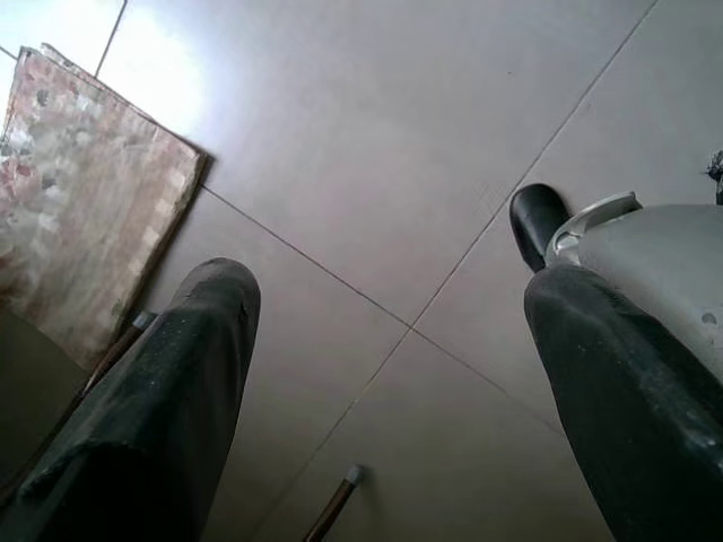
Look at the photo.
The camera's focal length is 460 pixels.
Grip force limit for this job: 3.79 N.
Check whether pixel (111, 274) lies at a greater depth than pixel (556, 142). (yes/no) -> Yes.
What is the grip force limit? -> The grip force limit is 3.79 N.
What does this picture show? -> Two dark gripper fingers reach over a pale tiled floor, with a patterned cloth at the left and a pale grey object at the right.
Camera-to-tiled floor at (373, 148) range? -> About 61.0 centimetres.
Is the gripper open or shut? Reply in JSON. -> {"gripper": "open"}
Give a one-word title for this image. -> Floor
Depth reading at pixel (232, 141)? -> About 63.7 centimetres.
